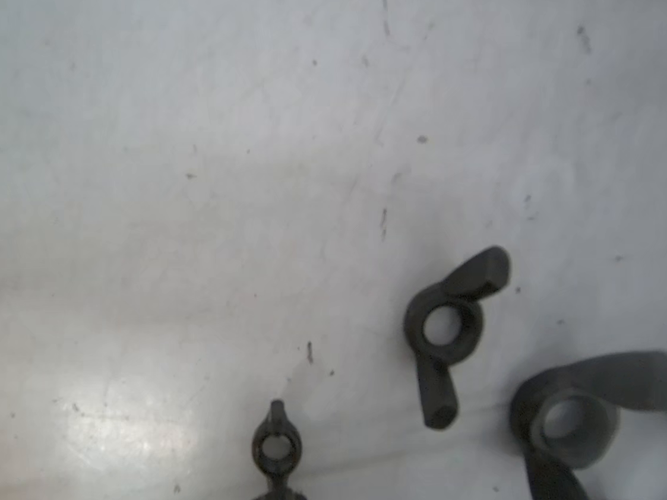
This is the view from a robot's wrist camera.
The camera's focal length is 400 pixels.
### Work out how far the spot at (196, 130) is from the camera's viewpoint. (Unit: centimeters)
8.6 cm

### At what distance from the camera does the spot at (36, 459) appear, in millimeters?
88 mm

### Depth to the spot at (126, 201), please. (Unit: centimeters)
8.5 cm

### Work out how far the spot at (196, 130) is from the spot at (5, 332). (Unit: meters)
0.064 m

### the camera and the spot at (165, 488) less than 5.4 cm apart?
nope

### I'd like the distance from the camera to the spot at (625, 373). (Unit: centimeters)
8.1 cm

